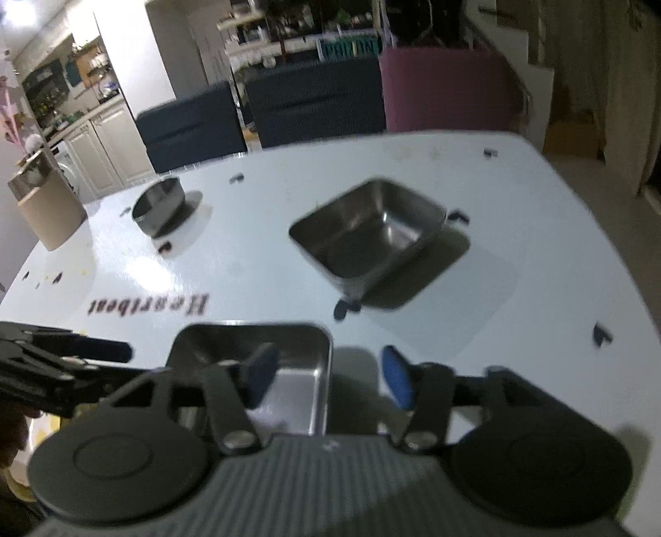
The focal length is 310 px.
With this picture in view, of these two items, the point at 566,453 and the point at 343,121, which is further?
the point at 343,121

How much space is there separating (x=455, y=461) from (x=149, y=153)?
1.18 meters

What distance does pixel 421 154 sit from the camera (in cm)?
44.4

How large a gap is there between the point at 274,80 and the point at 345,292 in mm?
741

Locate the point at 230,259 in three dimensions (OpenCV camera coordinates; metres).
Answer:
(-0.121, -0.027, 0.355)

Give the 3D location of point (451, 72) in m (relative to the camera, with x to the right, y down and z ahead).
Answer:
(0.662, -1.155, 1.308)

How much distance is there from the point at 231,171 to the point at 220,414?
520 millimetres

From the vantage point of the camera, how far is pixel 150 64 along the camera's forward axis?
1399 mm

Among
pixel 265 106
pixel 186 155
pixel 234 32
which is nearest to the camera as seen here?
pixel 265 106

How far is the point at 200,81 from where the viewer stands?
1.82 meters

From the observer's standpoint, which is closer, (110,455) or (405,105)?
(110,455)

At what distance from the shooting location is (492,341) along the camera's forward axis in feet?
0.77

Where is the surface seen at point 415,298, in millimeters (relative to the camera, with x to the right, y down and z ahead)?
(78, 15, 277)

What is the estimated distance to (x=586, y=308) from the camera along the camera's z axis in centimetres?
22.8

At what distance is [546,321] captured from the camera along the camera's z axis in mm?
232

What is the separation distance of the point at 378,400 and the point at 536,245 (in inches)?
9.63

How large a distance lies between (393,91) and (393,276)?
1.52 metres

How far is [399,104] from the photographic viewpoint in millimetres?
1438

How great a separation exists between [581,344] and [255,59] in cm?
213.9

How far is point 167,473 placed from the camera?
0.136ft

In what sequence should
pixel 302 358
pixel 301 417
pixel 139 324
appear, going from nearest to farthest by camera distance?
pixel 301 417, pixel 302 358, pixel 139 324

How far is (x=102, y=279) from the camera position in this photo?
38.1 centimetres

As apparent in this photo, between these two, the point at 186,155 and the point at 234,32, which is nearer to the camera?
the point at 186,155
